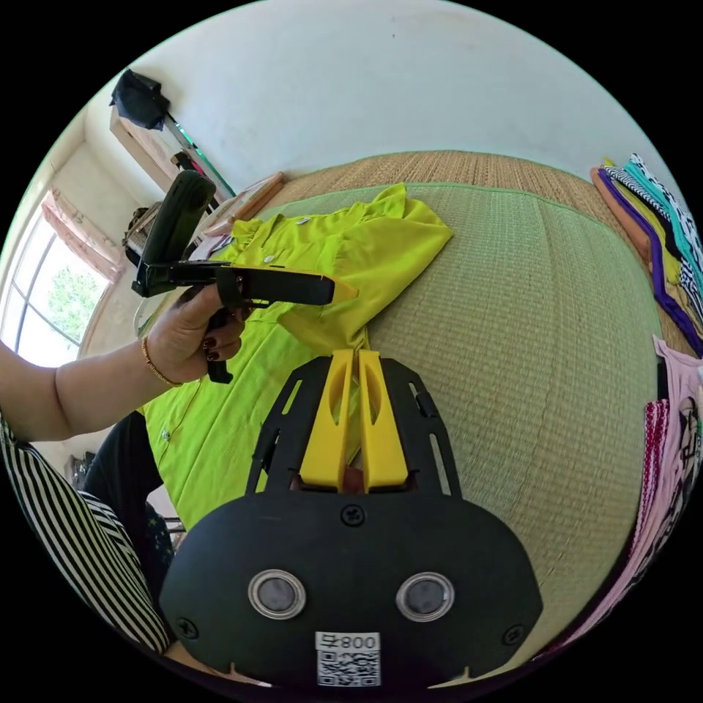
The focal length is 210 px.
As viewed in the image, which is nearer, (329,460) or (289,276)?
(329,460)

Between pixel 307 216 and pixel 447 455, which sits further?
pixel 307 216

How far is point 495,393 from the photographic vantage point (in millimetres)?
135

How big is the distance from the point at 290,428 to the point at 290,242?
0.391 metres

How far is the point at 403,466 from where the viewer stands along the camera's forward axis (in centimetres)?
6.2

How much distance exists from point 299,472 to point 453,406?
0.428 feet

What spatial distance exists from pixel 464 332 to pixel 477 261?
9.7 centimetres

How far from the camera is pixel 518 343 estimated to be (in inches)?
5.54

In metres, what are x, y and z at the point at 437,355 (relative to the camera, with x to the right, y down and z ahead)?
(0.077, -0.002, 0.169)

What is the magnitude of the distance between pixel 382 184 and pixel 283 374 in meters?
0.435

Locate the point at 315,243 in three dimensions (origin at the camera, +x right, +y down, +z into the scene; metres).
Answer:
(-0.058, -0.192, 0.313)

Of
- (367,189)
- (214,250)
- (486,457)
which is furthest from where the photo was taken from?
(214,250)

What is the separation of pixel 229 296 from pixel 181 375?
9.6 cm

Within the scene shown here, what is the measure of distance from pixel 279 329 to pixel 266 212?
56.4 centimetres

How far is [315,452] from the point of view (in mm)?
66

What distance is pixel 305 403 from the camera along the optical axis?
84mm

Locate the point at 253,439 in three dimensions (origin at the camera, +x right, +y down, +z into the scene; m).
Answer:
(-0.104, 0.089, 0.197)

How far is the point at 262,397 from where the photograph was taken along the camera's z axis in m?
0.218

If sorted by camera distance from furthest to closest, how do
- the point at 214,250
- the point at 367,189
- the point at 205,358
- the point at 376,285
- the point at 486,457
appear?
the point at 214,250, the point at 367,189, the point at 376,285, the point at 205,358, the point at 486,457

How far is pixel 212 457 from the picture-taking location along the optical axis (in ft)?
0.679

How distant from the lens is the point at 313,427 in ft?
0.247

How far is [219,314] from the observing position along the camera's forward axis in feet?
0.525

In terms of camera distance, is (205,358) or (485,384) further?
(205,358)
